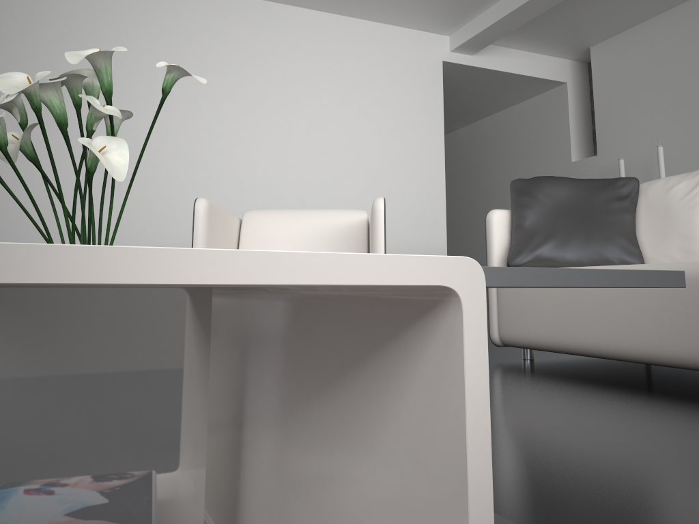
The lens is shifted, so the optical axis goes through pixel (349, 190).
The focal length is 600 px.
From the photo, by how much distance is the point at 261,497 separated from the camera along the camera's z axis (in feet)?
1.90

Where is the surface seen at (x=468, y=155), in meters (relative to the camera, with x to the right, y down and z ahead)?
(1.43, -0.42, 7.23)

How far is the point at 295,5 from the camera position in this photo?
4725mm

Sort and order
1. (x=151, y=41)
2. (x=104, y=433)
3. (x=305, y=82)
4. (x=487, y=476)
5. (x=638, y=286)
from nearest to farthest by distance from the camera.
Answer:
(x=487, y=476)
(x=638, y=286)
(x=104, y=433)
(x=151, y=41)
(x=305, y=82)

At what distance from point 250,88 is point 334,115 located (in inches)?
27.1

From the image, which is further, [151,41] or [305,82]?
[305,82]

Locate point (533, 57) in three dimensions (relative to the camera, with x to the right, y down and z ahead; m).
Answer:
(1.73, -1.25, 5.66)

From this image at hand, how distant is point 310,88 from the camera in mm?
4690

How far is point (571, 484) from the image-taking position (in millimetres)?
932

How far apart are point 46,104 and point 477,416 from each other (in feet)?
3.94

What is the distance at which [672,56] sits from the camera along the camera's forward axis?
15.5 feet

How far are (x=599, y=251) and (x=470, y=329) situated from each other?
238 centimetres

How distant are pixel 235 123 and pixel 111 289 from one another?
3.91 meters

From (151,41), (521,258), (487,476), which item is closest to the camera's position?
(487,476)

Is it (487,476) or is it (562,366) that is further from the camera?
(562,366)

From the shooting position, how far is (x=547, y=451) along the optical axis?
3.67ft

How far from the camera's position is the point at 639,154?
16.3ft

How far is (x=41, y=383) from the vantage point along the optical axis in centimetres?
55

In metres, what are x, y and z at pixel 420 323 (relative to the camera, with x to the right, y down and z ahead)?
(0.04, 0.08, 0.35)

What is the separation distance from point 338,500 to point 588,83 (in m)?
6.08

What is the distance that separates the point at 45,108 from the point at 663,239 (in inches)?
144

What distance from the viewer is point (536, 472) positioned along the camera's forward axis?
0.99 m

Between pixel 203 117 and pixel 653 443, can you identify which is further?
pixel 203 117
